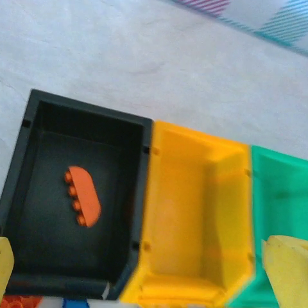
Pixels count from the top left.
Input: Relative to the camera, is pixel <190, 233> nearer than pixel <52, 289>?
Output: no
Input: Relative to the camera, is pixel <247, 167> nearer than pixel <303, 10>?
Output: yes
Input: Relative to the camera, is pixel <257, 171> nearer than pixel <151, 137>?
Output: no
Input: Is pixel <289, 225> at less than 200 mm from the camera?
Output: no
